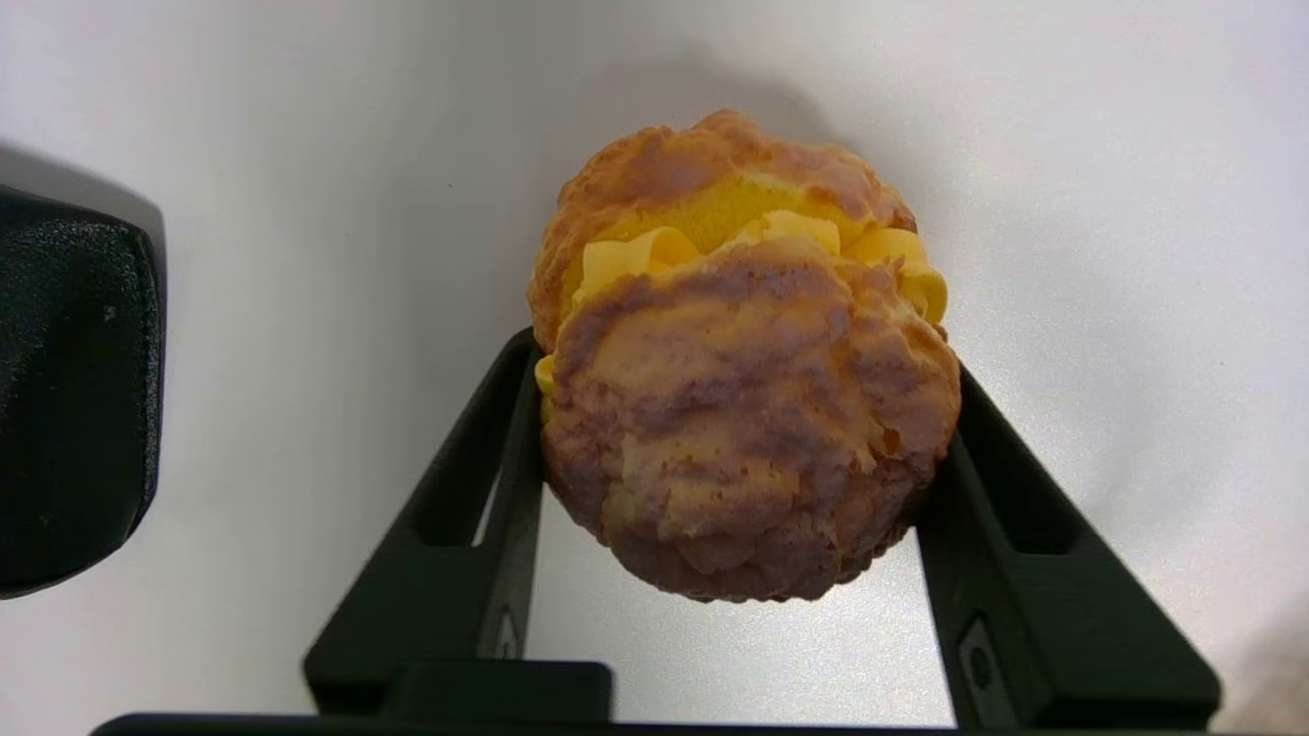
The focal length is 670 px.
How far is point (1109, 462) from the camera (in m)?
0.149
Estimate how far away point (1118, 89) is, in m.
0.127
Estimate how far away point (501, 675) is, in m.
0.061
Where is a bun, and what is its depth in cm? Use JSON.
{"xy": [748, 409], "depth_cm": 8.7}
